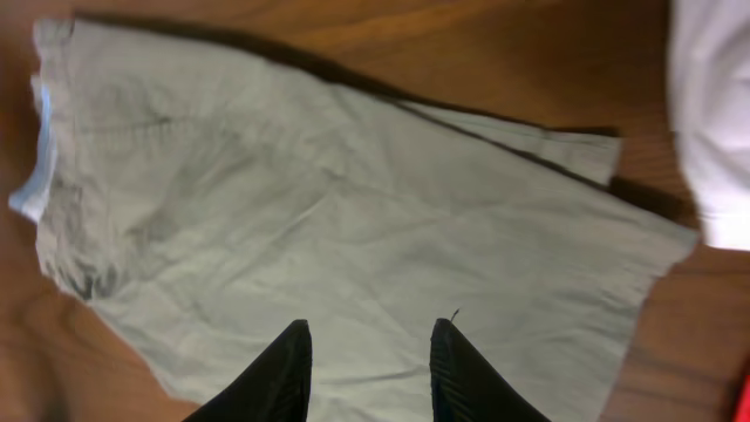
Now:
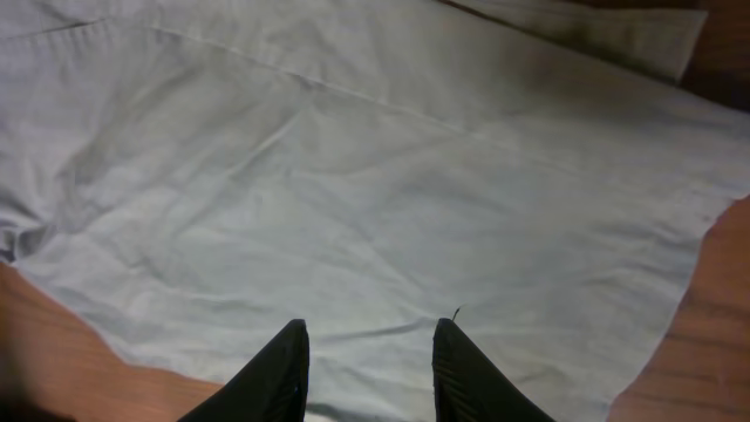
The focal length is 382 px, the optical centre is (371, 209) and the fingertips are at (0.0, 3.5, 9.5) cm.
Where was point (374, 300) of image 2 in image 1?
[379, 349]
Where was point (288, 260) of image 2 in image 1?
[312, 312]
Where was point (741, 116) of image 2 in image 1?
[654, 215]
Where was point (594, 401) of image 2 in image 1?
out of view
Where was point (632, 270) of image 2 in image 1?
[584, 330]
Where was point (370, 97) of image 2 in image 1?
[380, 187]
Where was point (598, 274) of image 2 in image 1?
[557, 334]
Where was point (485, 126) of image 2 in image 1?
[467, 212]
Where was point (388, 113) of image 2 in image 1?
[394, 199]
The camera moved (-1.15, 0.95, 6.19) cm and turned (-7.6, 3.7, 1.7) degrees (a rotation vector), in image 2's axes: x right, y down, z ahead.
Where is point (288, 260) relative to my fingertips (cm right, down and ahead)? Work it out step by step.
Same point in image 1: (312, 312)
Lens distortion: small
Corrected for the turn = (312, 312) rotated by (7.6, -3.7, -1.7) degrees = (291, 262)
Shift in x = 291 - 288 = 3 px, too small to triangulate
Depth by eye: about 25.1 cm
Right of the camera = (x - centre x) * depth / focal length = (288 - 371) * 25.1 / 382 = -5.5 cm
Down from the camera = (y - centre y) * depth / focal length = (260 - 209) * 25.1 / 382 = 3.4 cm
From the fingertips = (right, down, depth) - fingertips = (-5.5, 3.4, 25.1) - (0.0, 3.5, 9.5) = (-5.5, -0.1, 15.6) cm
If I closed now, would that point be between the fingertips? no
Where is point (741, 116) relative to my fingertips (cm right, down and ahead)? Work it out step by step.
Same point in image 1: (654, 215)
Lens distortion: small
Corrected for the turn = (654, 215) rotated by (7.6, -3.7, -1.7) degrees = (619, 157)
Shift in x = 619 - 741 = -122 px
Pixels from centre = 619 - 371 = 248 px
Depth = (focal length * move right - pixels from centre * move ahead) / shift = (382 * (-1.15) - 248 * 6.19) / (-122) = (-439.3 - 1535.12) / (-122) = -1974.42 / (-122) = 16.2 cm
Right of the camera: about 15.9 cm
Down from the camera: about -4.0 cm
From the fingertips = (right, down, depth) - fingertips = (15.9, -4.0, 16.2) - (0.0, 3.5, 9.5) = (15.9, -7.5, 6.7) cm
If I closed now, would that point be between the fingertips? no
